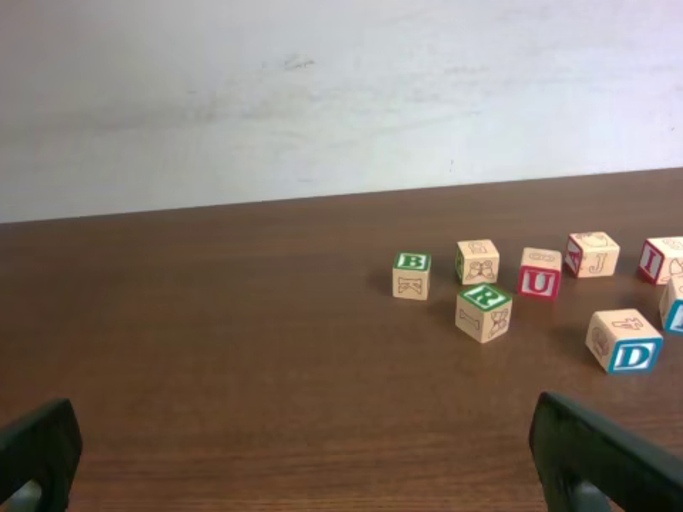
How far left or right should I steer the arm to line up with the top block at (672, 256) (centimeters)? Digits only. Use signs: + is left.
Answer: -29.6
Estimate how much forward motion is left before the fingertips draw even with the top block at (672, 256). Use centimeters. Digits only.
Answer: 26.4
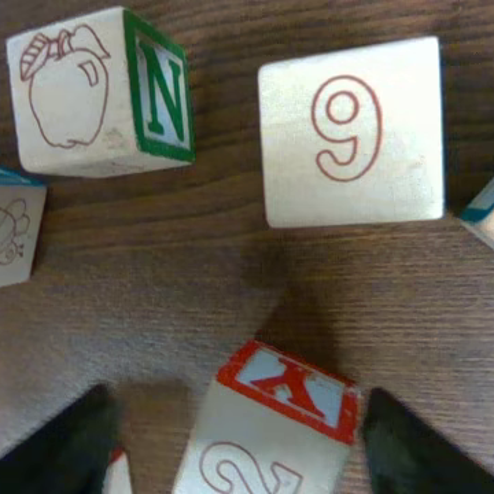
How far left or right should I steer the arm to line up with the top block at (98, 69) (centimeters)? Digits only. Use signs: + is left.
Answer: +2.9
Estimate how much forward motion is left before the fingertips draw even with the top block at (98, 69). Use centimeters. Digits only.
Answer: 2.8
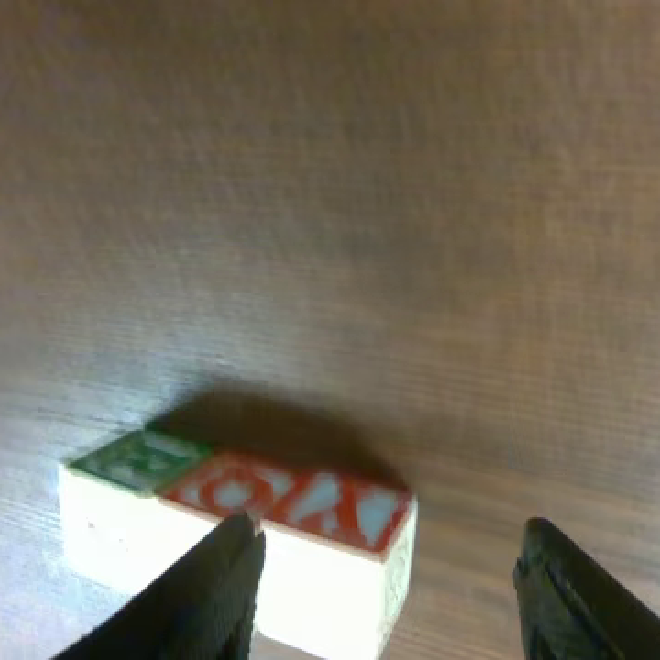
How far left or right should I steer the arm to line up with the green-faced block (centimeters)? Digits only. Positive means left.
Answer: +6.6
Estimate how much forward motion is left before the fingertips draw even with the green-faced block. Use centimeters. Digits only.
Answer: 6.2
